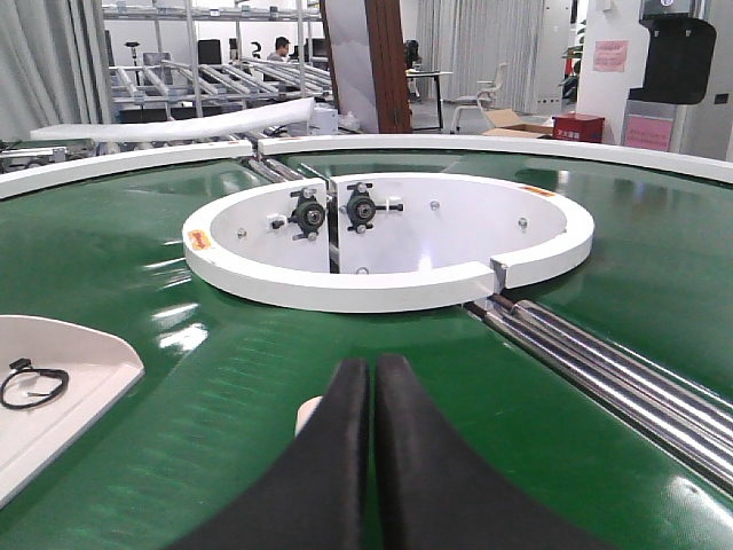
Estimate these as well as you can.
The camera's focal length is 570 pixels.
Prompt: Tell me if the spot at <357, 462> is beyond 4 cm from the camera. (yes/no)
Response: yes

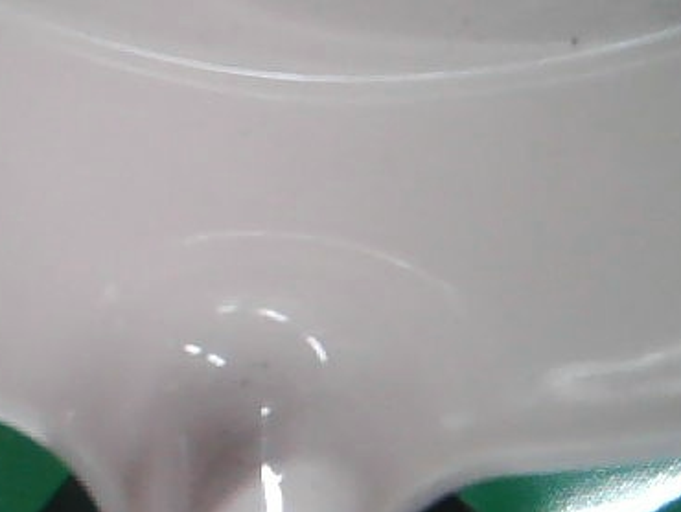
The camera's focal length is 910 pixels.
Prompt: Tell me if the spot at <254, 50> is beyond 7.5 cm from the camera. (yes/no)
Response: yes

